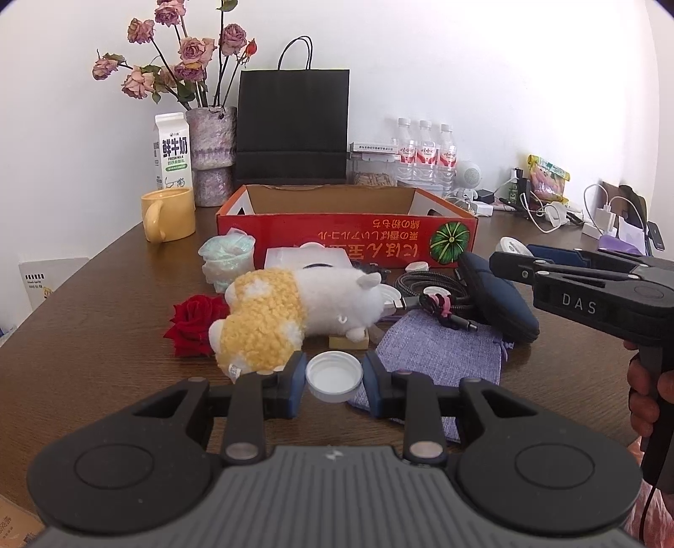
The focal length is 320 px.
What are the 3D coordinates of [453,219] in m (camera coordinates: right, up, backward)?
(0.148, 0.078, -0.369)

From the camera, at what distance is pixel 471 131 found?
2.570ft

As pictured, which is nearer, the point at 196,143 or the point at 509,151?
the point at 196,143

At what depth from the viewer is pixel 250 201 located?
1.780 ft

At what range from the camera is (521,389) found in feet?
0.661

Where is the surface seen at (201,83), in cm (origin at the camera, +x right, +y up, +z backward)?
(-28.6, 42.6, -53.3)

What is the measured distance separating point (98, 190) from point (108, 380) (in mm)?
826

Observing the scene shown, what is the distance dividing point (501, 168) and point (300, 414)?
3.129ft

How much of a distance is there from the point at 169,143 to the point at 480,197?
2.686 feet

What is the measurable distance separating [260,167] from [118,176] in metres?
0.457

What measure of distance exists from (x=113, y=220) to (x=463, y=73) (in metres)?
1.115

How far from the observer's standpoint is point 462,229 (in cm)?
37.8

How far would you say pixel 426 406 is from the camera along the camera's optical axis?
7.9 centimetres

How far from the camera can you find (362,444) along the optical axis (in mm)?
166

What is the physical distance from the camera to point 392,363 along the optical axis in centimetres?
21.6

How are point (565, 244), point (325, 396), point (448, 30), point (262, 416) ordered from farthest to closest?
point (448, 30) → point (565, 244) → point (325, 396) → point (262, 416)

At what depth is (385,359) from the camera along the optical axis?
219 millimetres

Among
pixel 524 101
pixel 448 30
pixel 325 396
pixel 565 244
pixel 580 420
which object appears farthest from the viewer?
pixel 524 101

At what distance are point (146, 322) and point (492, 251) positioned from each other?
0.509 m

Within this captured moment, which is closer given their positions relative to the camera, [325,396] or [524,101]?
[325,396]

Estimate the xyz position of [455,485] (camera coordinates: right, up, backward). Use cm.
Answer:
(2.3, -3.9, -4.8)

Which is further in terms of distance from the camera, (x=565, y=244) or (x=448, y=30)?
(x=448, y=30)

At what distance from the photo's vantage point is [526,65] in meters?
0.689
